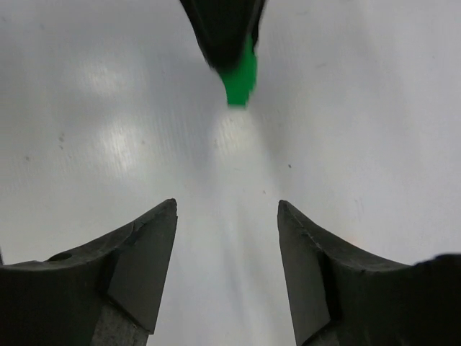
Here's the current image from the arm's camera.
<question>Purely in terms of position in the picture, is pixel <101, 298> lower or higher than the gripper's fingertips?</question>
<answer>Lower</answer>
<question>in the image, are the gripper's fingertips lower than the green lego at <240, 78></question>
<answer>Yes</answer>
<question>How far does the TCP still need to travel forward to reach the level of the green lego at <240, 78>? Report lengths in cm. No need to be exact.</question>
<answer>Approx. 4 cm</answer>
